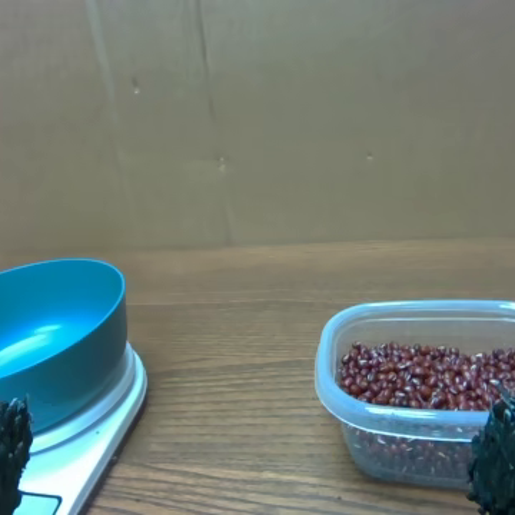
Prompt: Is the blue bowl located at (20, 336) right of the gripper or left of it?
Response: left

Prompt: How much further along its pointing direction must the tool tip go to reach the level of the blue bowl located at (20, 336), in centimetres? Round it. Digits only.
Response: 26

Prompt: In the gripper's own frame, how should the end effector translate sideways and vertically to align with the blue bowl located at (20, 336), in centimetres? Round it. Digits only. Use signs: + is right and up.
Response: (-21, -16)

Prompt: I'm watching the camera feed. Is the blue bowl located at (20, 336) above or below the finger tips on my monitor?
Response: above

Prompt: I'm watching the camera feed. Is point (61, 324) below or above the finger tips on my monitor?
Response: above

